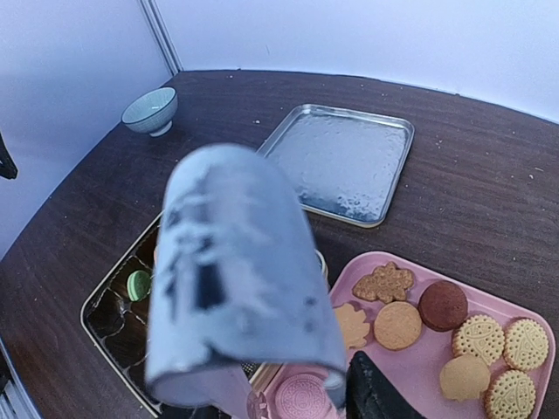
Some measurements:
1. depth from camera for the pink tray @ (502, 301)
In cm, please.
The camera is 20.4 cm from the pink tray @ (502, 301).
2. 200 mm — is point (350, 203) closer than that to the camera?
No.
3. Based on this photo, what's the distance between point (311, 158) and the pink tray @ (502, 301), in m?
Close to 0.277 m.
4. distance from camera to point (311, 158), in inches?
Roughly 14.8 in from the viewpoint.
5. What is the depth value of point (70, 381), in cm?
Point (70, 381) sits about 23.9 cm away.
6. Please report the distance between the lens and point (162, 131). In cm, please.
Looks like 49.6 cm.
